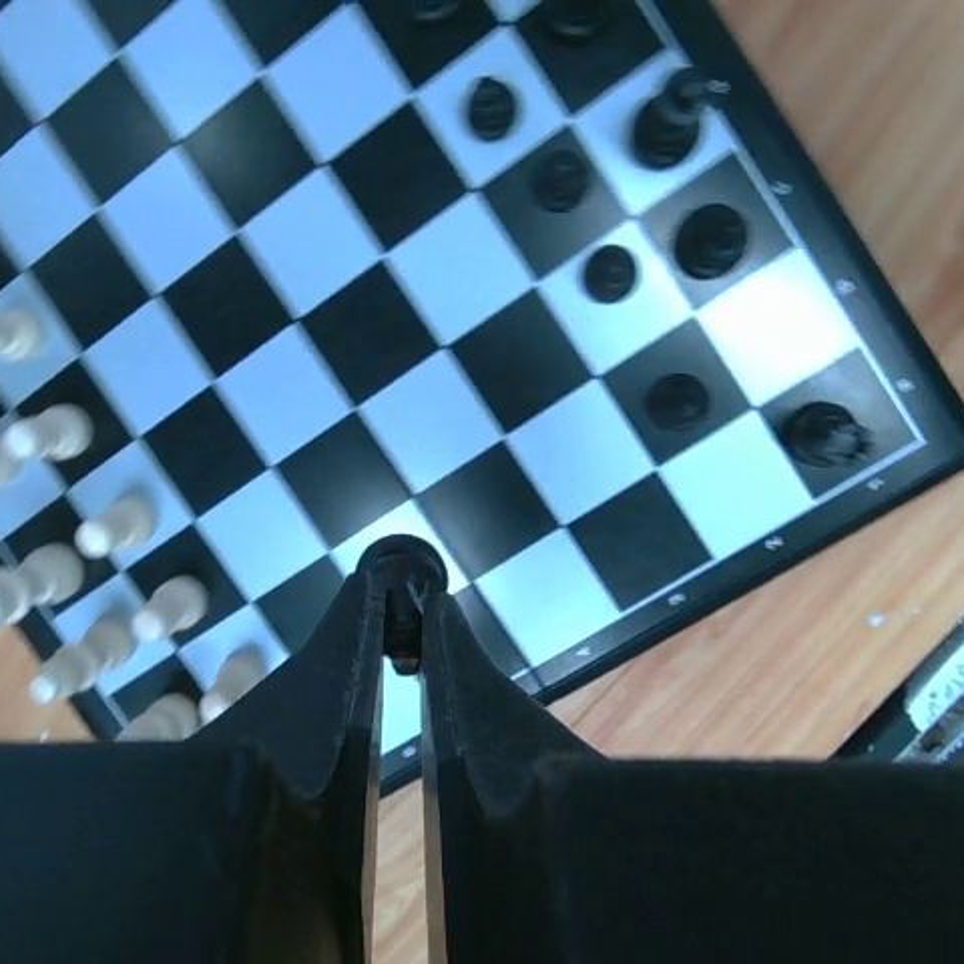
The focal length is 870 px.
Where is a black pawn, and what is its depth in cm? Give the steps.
Pixel: (709, 246)
Endpoints: (678, 261), (745, 221)
Span in pixels = √((745 - 678)² + (261 - 221)²) = 78 px
True span ≈ 2.0 cm
Depth = focal length · true span / span in pixels = 870 · 2.0 / 78 = 22.3 cm
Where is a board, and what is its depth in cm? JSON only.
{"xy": [348, 366], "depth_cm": 25.8}
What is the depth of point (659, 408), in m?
0.245
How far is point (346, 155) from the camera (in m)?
0.248
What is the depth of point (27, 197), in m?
0.266
